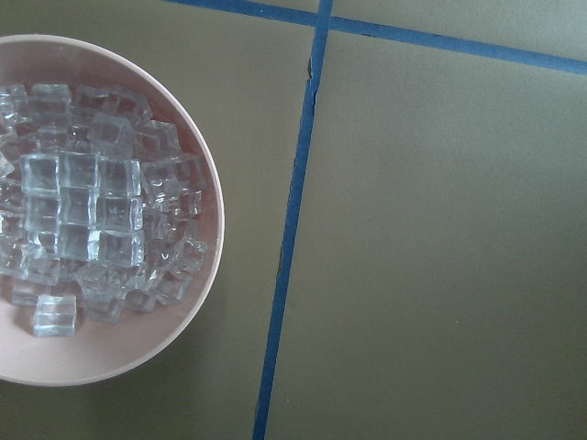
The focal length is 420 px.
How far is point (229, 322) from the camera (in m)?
0.349
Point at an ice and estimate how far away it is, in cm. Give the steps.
Pixel: (56, 311)
Opposite edges: (54, 296), (54, 335)
Size in pixels = 335 - 296 = 39 px
Physical size ≈ 2.6 cm
Distance from the camera = focal length × physical size / size in pixels = 420 × 2.6 / 39 = 28.0 cm
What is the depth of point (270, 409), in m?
0.359
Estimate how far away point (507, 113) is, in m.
0.340
